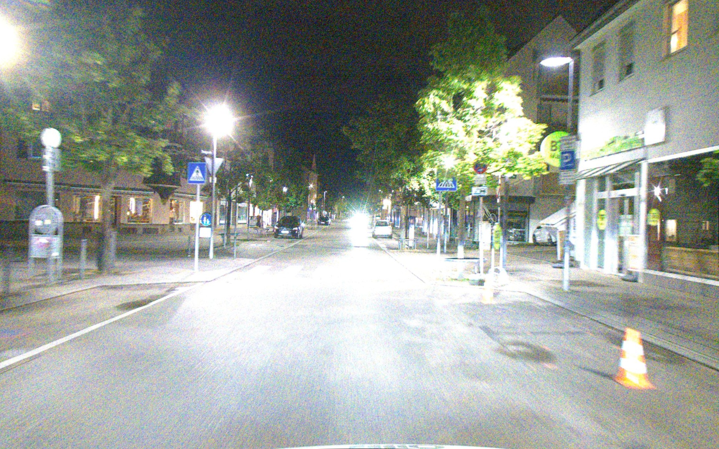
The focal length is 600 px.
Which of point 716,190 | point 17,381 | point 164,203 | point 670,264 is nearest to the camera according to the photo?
point 17,381

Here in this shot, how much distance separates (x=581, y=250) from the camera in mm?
19536

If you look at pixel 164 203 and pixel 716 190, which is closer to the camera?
pixel 716 190

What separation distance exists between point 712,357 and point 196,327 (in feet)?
22.1

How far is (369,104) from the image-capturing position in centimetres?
3285

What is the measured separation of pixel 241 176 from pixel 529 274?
65.7ft

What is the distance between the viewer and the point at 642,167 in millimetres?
16316

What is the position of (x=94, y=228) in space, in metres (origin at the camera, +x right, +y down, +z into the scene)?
(-18.74, 0.46, 41.79)

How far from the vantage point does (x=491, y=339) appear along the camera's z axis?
8.10m

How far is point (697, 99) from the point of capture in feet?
43.4

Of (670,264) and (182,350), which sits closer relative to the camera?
(182,350)

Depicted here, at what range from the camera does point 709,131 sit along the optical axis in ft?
41.9

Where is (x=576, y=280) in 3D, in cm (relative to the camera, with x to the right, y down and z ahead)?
(555, 149, 1592)

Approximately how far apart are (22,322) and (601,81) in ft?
54.5

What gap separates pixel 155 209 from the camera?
4511 centimetres

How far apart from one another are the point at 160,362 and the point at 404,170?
82.3 ft

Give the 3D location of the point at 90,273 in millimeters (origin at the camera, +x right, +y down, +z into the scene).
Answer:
(-7392, 1356, 16273)

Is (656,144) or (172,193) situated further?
(172,193)

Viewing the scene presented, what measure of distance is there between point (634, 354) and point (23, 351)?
7253 millimetres

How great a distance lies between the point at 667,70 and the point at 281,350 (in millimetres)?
11928

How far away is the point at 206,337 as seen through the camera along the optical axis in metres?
8.13

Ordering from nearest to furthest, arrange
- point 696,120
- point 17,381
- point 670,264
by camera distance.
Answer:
point 17,381 < point 696,120 < point 670,264

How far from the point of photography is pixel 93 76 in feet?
46.0
